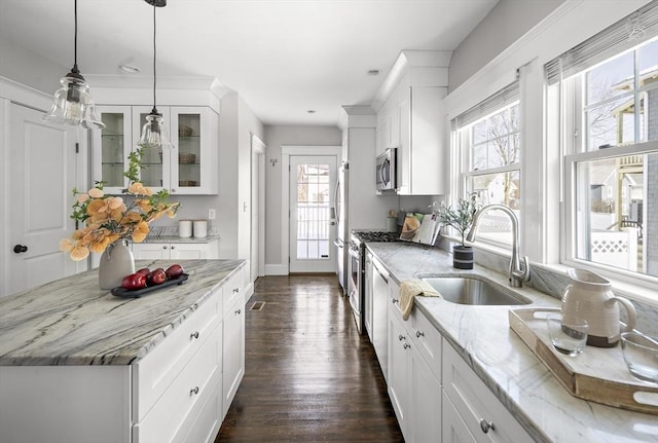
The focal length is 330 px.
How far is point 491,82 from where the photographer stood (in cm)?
209

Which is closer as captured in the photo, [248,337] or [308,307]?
[248,337]

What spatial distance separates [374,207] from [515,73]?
2.50 meters

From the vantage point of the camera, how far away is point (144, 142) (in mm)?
2035

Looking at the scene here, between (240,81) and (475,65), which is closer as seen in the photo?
(475,65)

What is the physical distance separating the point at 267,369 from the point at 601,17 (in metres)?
2.73

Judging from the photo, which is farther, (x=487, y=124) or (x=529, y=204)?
(x=487, y=124)

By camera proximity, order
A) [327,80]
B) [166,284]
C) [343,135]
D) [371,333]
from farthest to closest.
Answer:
[343,135]
[327,80]
[371,333]
[166,284]

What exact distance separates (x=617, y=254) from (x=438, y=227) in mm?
1484

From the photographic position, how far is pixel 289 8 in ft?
7.09

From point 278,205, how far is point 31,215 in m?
3.26

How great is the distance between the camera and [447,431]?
109 centimetres

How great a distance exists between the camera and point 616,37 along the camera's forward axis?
1.26 meters

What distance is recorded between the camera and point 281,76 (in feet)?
11.0

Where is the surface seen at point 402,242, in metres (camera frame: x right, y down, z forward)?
(0.71, 0.20, 3.19)

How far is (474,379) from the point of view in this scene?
0.91 metres

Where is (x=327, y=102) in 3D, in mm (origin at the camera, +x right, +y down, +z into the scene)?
(-20, -1510, 4184)

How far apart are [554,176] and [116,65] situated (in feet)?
11.9

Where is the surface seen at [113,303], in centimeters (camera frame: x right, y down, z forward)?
(-87, 33, 133)

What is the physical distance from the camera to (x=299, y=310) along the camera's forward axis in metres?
3.82

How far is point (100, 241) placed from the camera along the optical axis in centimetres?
141

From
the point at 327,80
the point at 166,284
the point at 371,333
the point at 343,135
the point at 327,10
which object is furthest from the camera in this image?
the point at 343,135

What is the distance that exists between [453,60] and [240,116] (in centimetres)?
238
